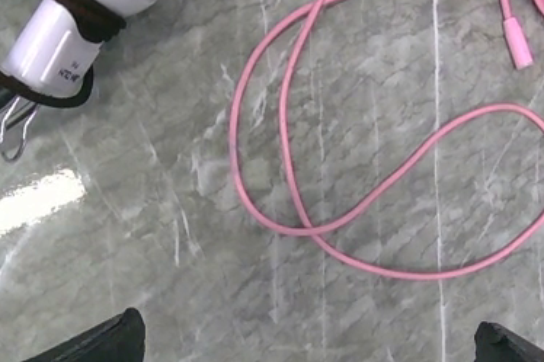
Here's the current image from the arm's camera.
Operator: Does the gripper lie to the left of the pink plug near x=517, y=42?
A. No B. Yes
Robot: B
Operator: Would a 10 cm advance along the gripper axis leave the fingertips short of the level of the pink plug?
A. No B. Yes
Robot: B
